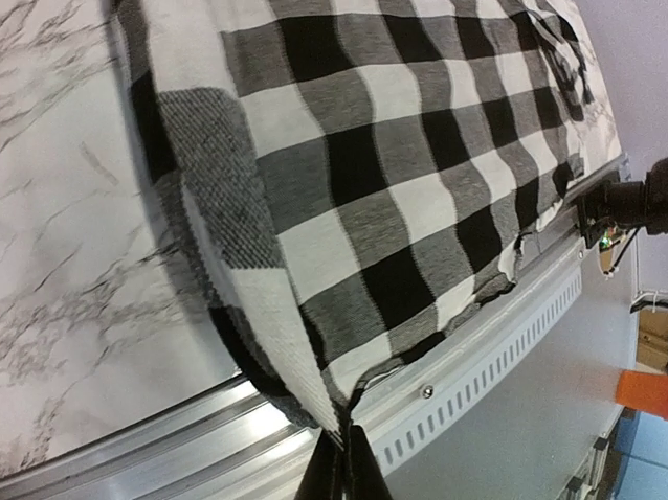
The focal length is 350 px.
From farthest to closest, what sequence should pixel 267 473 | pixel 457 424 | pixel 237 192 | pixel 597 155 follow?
pixel 597 155, pixel 457 424, pixel 267 473, pixel 237 192

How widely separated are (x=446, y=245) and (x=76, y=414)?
237mm

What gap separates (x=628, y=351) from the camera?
1.721ft

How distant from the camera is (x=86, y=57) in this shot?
126 millimetres

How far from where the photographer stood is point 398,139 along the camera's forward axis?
20.8 centimetres

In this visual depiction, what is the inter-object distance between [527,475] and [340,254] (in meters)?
0.388

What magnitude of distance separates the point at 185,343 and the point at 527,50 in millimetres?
361

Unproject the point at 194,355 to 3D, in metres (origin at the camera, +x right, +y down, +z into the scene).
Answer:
(-0.068, 0.051, 0.158)

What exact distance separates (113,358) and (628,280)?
0.725 metres

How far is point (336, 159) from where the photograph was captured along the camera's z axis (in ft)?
0.612

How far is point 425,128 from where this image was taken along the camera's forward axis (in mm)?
219

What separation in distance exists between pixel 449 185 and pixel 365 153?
6.9cm

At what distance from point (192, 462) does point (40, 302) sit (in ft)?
0.369

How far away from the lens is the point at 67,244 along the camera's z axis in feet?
0.423

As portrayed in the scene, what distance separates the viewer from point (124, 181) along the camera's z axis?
141mm

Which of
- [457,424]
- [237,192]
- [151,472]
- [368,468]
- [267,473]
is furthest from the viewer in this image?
[457,424]

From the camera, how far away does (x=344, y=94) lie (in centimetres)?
18.8

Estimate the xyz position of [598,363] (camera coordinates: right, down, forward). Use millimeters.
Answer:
(406, 173, 418)

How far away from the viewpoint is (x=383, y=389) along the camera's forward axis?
0.214 m

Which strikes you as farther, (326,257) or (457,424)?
(457,424)

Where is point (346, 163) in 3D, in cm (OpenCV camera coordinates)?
(0.7, -4.7, 19.0)

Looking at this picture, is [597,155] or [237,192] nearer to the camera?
[237,192]
